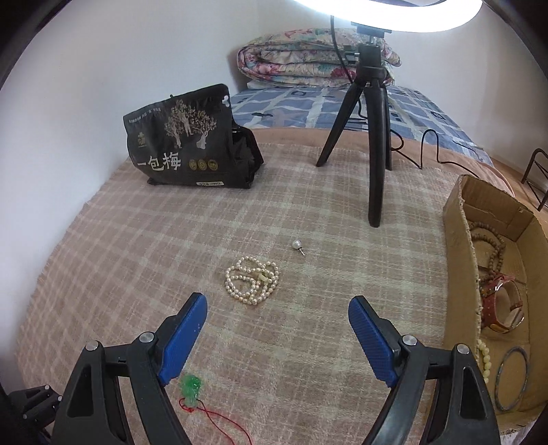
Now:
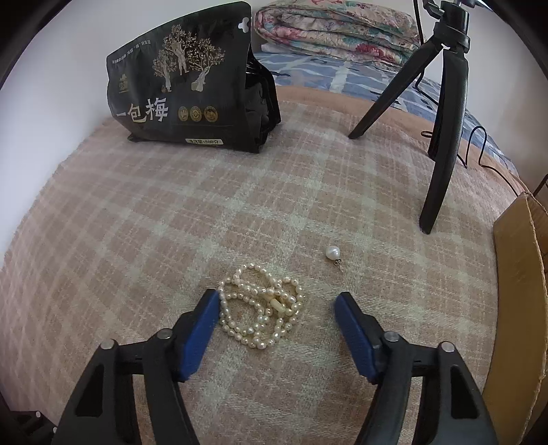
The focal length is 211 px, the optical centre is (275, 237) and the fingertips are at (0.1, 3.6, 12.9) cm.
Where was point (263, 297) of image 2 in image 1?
[254, 274]
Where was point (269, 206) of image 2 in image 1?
[257, 223]
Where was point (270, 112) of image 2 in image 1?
[254, 157]
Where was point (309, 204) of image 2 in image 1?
[282, 218]
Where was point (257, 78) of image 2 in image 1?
[242, 134]
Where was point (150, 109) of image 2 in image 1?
[167, 161]
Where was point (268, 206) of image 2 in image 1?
[256, 223]
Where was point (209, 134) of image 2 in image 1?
[213, 178]
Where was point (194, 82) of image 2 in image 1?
[198, 142]
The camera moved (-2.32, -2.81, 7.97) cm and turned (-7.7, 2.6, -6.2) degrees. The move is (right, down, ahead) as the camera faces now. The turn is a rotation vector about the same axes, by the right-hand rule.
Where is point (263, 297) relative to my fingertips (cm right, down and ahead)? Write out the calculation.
In image 1: (254, 274)
Lens distortion: small
With the camera's turn undone = (254, 274) rotated by (7.7, -2.6, 6.2) degrees = (242, 242)
Disparity in y = 242 − 297 = -55 px
Pixels from centre = 242 − 237 = 5 px
Depth = (focal length × move down − pixels from centre × move ahead) / disparity = (211 × (-2.81) − 5 × 7.97) / (-55) = (-592.91 − 39.85) / (-55) = -632.76 / (-55) = 11.5 cm
Right of the camera = (x − centre x) × depth / focal length = (263 − 275) × 11.5 / 211 = -0.7 cm
Down from the camera = (y − centre y) × depth / focal length = (297 − 237) × 11.5 / 211 = 3.3 cm
Offset = (right, down, depth) − fingertips = (-0.7, 3.3, 11.5) − (0.1, 3.6, 12.9) = (-0.8, -0.3, -1.4) cm
Between the fingers? yes
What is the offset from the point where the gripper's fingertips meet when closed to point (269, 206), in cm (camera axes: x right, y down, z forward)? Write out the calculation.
In image 1: (257, 223)
Lens distortion: small
With the camera's turn undone = (257, 223) rotated by (7.7, -2.6, 6.2) degrees = (250, 192)
Disparity in x = 250 − 269 = -19 px
Pixels from centre = 250 − 275 = -25 px
Depth = (focal length × move right − pixels from centre × move ahead) / disparity = (211 × (-2.32) − (-25) × 7.97) / (-19) = (-489.52 − (-199.25)) / (-19) = -290.27 / (-19) = 15.3 cm
Right of the camera = (x − centre x) × depth / focal length = (269 − 275) × 15.3 / 211 = -0.4 cm
Down from the camera = (y − centre y) × depth / focal length = (206 − 237) × 15.3 / 211 = -2.2 cm
Offset = (right, down, depth) − fingertips = (-0.4, -2.2, 15.3) − (0.1, 3.6, 12.9) = (-0.5, -5.8, 2.4) cm
Between the fingers? no
